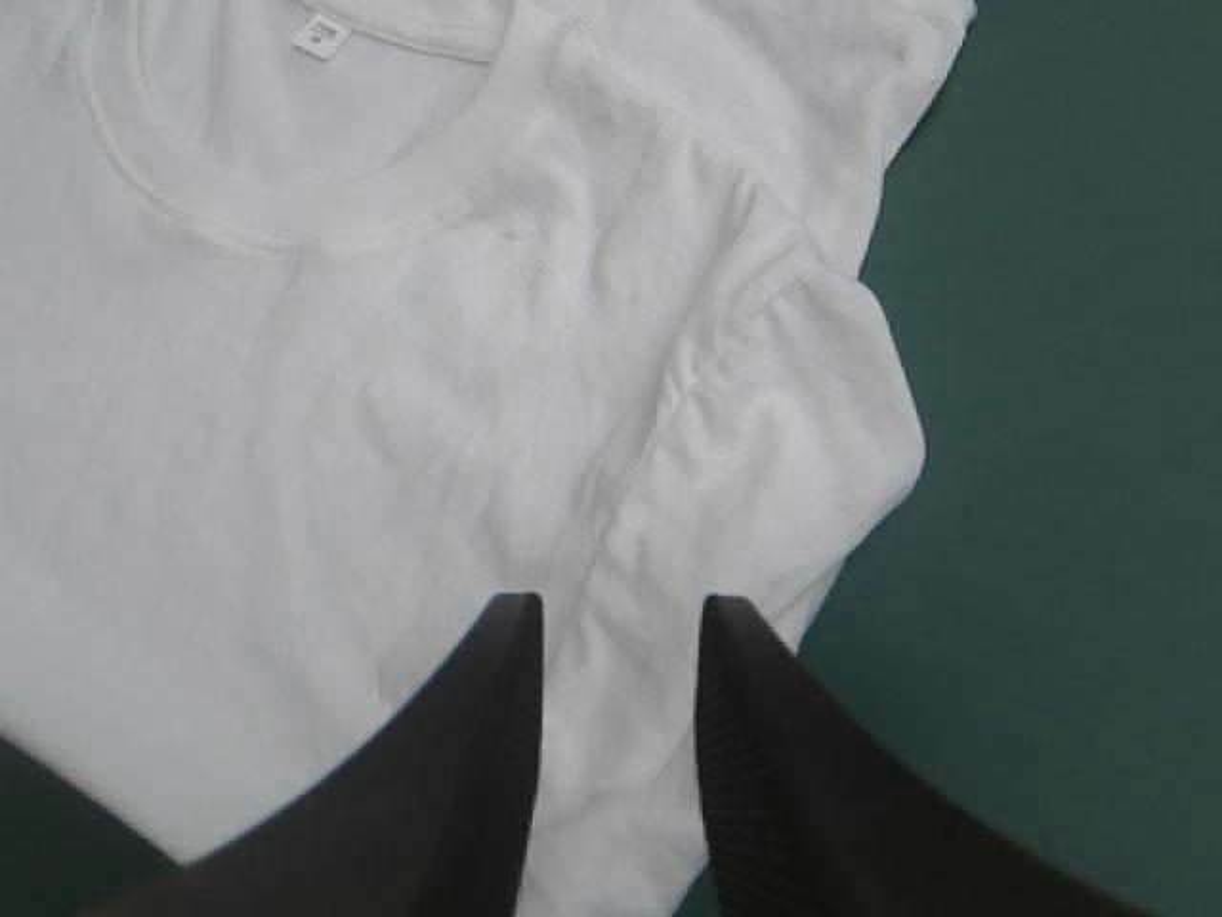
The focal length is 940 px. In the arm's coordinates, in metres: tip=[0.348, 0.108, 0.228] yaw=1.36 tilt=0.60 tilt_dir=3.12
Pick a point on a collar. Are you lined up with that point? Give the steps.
Collar: at (289, 182)
Spot straight below the gripper: (674, 649)
Gap right in the image ≈ -0.127 m
Gap up in the image ≈ 0.147 m
Image right, in the arm's axes = (cos(yaw), sin(yaw)) = (cos(1.36), sin(1.36)) = (0.209, 0.978)
Image up, in the arm's axes = (-sin(yaw), cos(yaw)) = (-0.978, 0.209)
Move = gap right × image right + gap up × image up = -0.127 × (0.209, 0.978) + 0.147 × (-0.978, 0.209) = (-0.170, -0.093) m
Target = tip + move = (0.348, 0.108) + (-0.170, -0.093) = (0.178, 0.015) m
Distance to move = √((-0.170)² + (-0.093)²) = 0.194 m
Lined up (within 0.02 m)? 0.194 ≥ 0.02, so no
